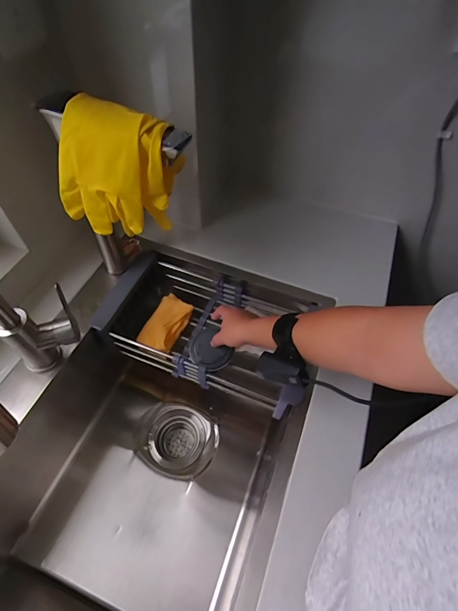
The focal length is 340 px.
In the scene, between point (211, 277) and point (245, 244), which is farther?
point (245, 244)

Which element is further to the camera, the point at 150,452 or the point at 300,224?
the point at 300,224

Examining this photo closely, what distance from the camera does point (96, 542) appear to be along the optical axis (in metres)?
0.549

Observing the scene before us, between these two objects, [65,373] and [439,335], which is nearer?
[439,335]

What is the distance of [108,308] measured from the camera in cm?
58.8

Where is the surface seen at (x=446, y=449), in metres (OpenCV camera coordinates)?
(0.129, 0.085, 0.198)

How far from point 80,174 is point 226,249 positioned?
659 mm

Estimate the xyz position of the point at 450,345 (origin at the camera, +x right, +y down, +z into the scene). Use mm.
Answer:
(167, 30, 252)

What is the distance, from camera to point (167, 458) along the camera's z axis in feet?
2.109

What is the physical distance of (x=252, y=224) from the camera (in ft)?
3.179

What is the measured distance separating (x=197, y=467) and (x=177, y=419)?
100 millimetres

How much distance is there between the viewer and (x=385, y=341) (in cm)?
33.5

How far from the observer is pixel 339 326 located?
38.6 cm

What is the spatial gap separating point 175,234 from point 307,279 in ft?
1.326

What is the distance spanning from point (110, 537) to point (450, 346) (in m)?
0.590

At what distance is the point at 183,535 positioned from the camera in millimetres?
567

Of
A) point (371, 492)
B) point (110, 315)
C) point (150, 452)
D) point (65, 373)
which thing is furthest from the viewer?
point (65, 373)

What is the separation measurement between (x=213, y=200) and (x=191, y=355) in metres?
0.511

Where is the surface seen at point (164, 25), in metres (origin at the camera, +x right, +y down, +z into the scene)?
(-0.101, -0.441, 0.529)

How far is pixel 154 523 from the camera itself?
57.1 cm

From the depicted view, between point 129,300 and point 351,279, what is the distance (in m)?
0.604

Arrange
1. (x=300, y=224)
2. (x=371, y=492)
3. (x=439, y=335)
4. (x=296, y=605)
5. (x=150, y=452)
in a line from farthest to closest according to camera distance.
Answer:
(x=300, y=224) > (x=150, y=452) > (x=296, y=605) > (x=439, y=335) > (x=371, y=492)

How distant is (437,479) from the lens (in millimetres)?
188
